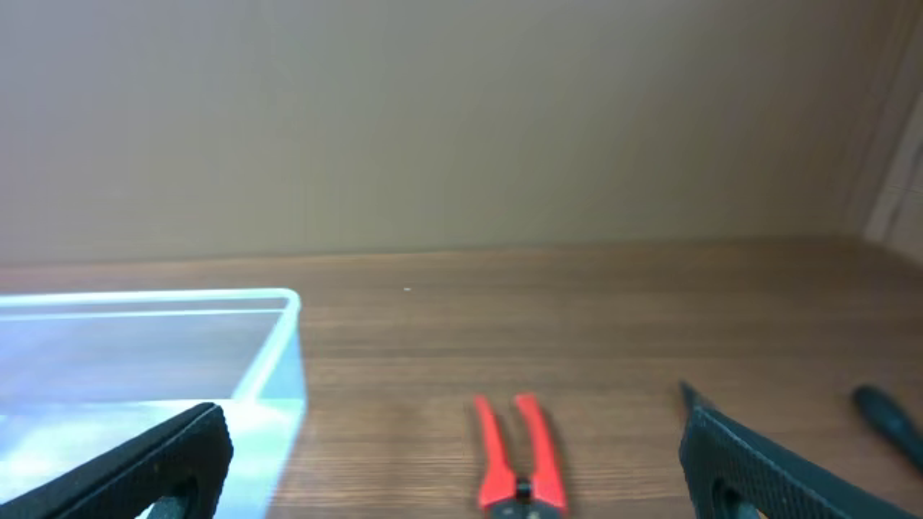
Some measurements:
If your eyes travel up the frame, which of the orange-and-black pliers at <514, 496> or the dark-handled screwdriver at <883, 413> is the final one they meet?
The dark-handled screwdriver.
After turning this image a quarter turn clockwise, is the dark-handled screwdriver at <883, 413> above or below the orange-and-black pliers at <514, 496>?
Below.
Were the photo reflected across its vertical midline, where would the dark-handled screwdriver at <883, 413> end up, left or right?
Left.
